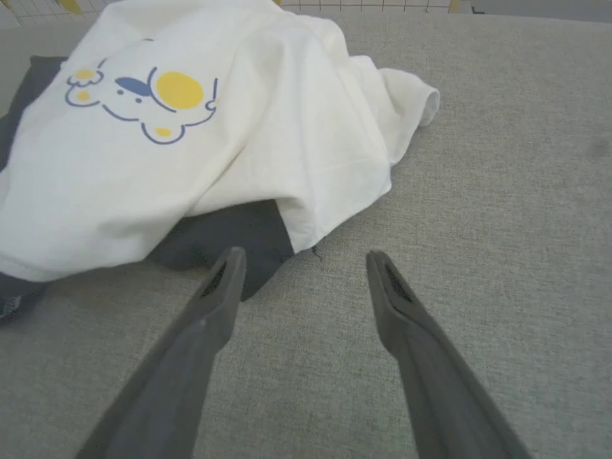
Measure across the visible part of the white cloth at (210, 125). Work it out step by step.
Actual span: about 22.0 cm
Edge pixels: (12, 148), (439, 99)
Span in the image = sqrt((439 - 12)^2 + (148 - 99)^2) = 430 px
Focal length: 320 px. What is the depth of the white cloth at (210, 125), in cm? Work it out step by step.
Depth = focal length * actual span / span in the image = 320 * 22.0 / 430 = 16.4 cm
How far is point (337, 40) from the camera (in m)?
0.187
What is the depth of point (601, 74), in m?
0.220
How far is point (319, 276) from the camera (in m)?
0.161
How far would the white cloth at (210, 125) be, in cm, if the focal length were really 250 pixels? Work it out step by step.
Depth = focal length * actual span / span in the image = 250 * 22.0 / 430 = 12.8 cm
